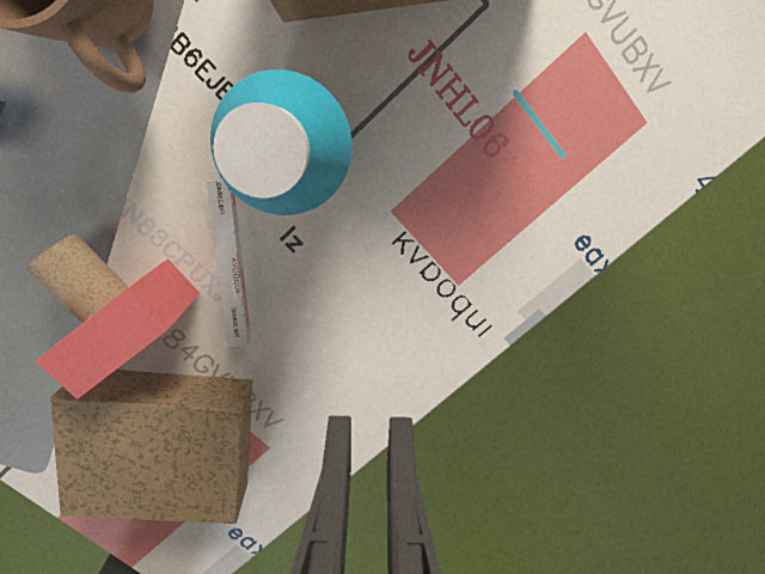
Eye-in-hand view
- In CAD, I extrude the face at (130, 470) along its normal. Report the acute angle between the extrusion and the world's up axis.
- Approximately 0°
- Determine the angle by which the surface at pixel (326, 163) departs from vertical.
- Approximately 25°
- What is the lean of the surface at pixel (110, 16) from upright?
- Approximately 3°
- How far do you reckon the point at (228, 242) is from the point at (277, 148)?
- Approximately 19.3 centimetres
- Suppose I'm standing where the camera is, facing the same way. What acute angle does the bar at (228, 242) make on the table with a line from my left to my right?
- Approximately 89°
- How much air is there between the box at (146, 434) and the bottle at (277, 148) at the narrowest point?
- Approximately 15.5 centimetres
